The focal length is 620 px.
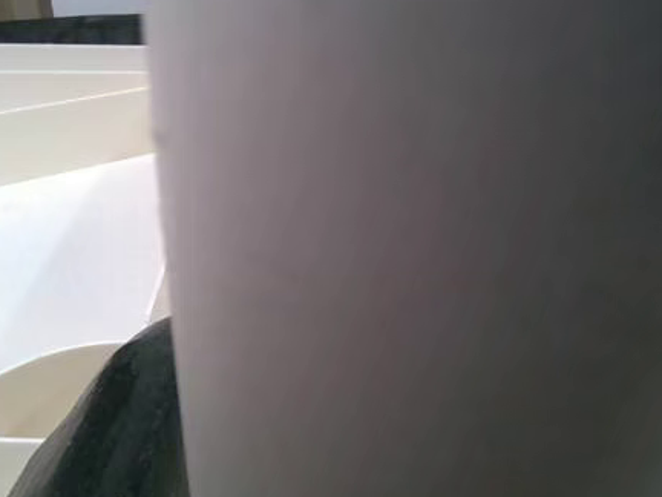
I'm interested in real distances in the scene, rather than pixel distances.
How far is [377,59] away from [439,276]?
0.70 inches

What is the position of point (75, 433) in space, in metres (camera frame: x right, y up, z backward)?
(-0.027, -0.019, -0.063)

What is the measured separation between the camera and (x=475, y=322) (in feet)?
0.172

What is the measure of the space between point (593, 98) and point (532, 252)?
1.2 cm

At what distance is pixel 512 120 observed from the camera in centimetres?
4.6

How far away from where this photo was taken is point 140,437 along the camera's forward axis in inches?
2.47

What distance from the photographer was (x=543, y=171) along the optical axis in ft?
0.154

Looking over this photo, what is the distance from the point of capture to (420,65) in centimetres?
4.6

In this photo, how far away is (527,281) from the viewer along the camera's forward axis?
0.166ft

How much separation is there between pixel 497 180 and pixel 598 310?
0.014m

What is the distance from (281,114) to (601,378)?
1.39 inches

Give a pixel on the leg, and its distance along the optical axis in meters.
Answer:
[452, 272], 0.051 meters

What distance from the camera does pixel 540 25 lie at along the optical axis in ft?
0.145

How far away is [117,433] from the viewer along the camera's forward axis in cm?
6.3

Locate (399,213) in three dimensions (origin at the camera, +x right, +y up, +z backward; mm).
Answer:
(5, 3, -50)
